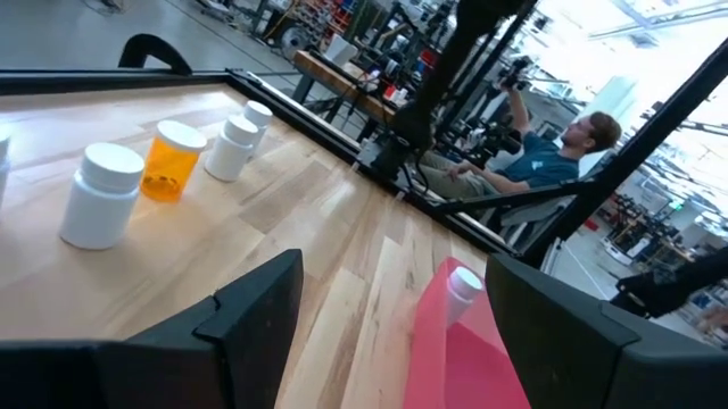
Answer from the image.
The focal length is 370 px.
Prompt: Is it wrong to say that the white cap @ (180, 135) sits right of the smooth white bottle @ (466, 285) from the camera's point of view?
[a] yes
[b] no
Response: a

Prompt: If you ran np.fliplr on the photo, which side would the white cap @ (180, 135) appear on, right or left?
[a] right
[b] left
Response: a

